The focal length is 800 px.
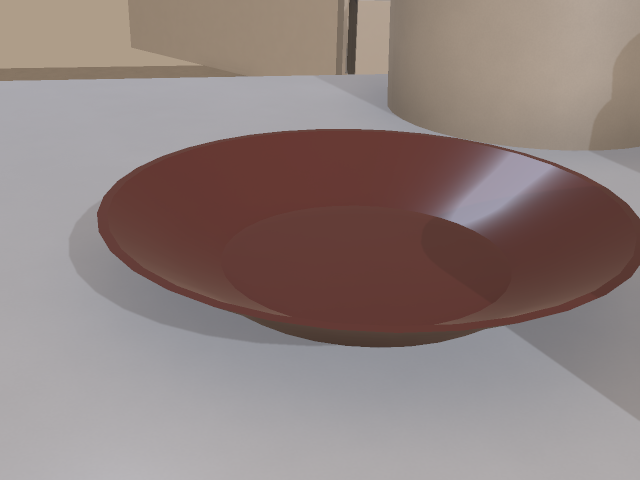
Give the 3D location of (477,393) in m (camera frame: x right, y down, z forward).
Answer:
(0.039, 0.038, 0.196)

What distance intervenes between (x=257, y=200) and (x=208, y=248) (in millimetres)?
42

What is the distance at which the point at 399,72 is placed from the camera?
432 millimetres

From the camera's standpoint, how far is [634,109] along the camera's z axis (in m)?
0.39

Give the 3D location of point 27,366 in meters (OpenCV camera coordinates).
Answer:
(-0.074, 0.032, 0.203)

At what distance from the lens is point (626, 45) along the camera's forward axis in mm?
370

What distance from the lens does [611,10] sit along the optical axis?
1.187ft

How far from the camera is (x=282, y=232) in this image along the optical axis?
27.6cm

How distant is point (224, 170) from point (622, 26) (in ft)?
0.66

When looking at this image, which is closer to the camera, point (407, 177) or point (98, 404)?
point (98, 404)

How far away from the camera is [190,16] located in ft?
14.92

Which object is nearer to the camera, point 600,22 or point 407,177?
point 407,177

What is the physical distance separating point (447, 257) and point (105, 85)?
1.014ft

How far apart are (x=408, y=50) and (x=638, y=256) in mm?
231

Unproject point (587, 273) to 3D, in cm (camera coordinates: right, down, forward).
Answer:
(7.4, 0.9, 22.2)

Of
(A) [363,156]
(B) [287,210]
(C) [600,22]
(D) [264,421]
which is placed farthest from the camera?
(C) [600,22]

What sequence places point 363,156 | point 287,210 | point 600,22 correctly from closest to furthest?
1. point 287,210
2. point 363,156
3. point 600,22

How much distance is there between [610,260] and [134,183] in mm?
151

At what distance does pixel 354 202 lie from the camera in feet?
0.99

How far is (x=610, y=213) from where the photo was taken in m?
0.25

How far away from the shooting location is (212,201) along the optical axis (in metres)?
0.28

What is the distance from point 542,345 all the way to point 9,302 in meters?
0.15
